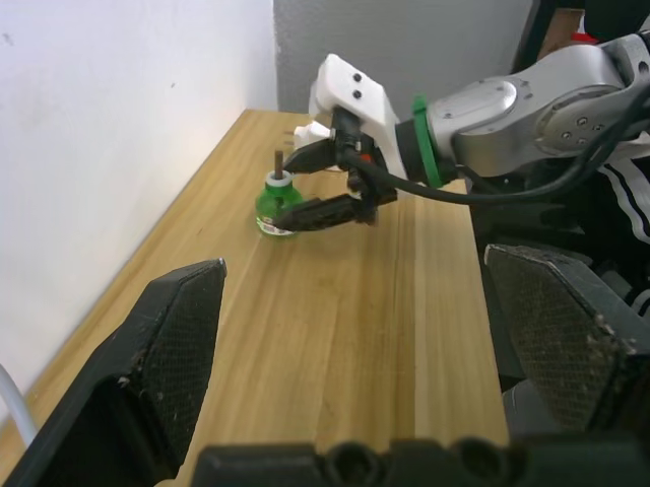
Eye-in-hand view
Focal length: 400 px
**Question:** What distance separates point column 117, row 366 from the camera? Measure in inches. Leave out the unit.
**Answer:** 2.4

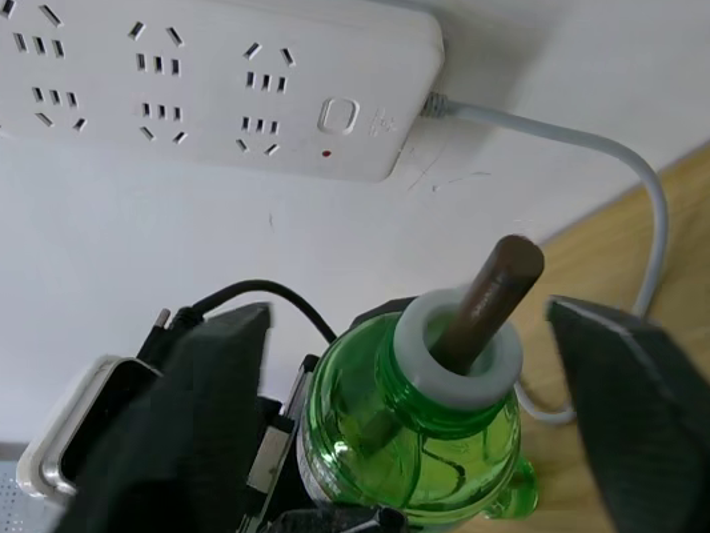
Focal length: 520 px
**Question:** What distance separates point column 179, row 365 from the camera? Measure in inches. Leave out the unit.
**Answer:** 3.1

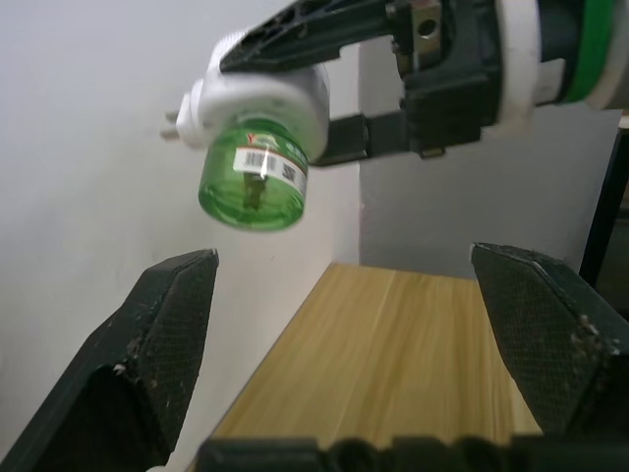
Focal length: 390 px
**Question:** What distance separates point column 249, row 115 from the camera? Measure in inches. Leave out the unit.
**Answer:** 5.6

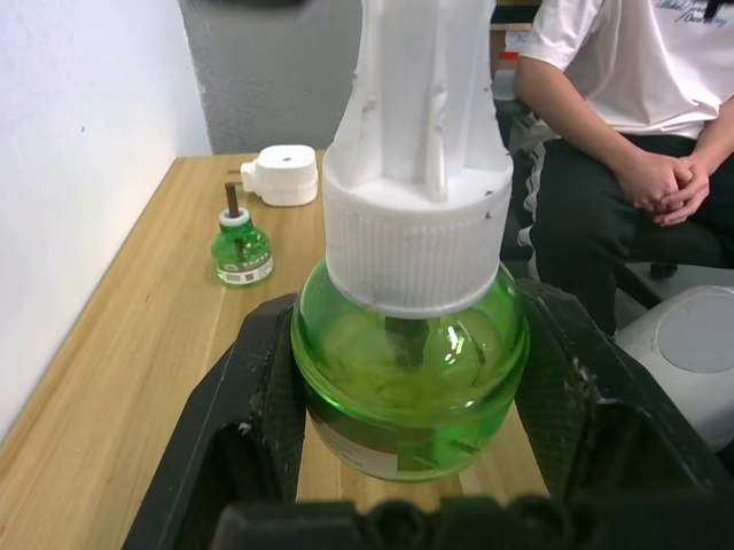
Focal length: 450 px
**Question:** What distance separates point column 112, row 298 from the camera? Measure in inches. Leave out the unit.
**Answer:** 13.4

